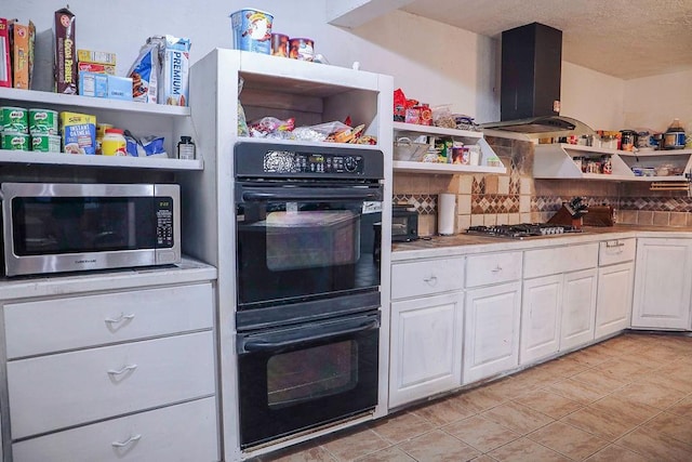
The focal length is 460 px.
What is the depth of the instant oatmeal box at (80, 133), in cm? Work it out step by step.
Opposite edges: (78, 112), (78, 154)
Real size ≈ 15.0 cm
Size in the image = 154 - 112 = 42 px
Distance = focal length · real size / size in the image = 460 · 15.0 / 42 = 164.3 cm
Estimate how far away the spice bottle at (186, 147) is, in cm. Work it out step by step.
Opposite edges: (186, 135), (186, 159)
Real size ≈ 9.7 cm
Size in the image = 159 - 135 = 24 px
Distance = focal length · real size / size in the image = 460 · 9.7 / 24 = 185.9 cm
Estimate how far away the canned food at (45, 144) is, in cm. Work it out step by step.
Opposite edges: (30, 143), (61, 143)
Real size ≈ 10.6 cm
Size in the image = 61 - 30 = 31 px
Distance = focal length · real size / size in the image = 460 · 10.6 / 31 = 157.3 cm
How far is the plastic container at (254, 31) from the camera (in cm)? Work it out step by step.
Opposite edges: (251, 8), (251, 52)
Real size ≈ 17.2 cm
Size in the image = 52 - 8 = 44 px
Distance = focal length · real size / size in the image = 460 · 17.2 / 44 = 179.8 cm
